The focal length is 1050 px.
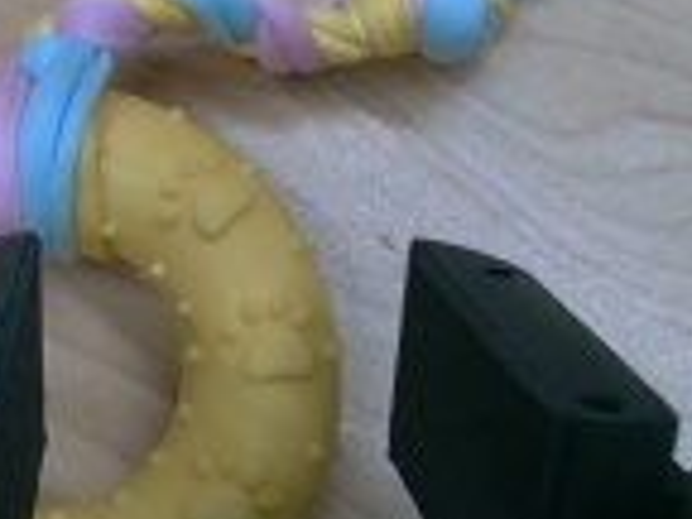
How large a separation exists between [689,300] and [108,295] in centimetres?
7.5

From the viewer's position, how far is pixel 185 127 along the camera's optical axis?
0.12 meters

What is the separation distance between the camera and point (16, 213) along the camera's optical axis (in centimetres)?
11.6

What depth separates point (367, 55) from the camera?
0.457 ft

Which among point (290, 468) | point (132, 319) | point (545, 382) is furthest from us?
point (132, 319)

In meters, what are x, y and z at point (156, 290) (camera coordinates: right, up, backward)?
(-0.022, -0.004, -0.121)

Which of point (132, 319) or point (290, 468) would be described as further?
point (132, 319)

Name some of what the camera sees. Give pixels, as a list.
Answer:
- yellow ring toy (84, 410)

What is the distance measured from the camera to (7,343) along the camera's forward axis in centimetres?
8.0

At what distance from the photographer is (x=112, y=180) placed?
0.385 ft

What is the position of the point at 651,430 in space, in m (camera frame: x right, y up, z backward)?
(0.020, -0.012, -0.076)

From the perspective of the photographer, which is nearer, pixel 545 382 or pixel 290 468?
pixel 545 382

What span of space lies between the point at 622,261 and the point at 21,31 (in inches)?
3.41

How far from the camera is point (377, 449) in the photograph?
13.4cm

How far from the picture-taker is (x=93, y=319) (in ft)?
0.43

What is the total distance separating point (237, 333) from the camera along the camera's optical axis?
0.11 m

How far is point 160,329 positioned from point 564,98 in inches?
2.48

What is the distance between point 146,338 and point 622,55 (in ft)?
0.25
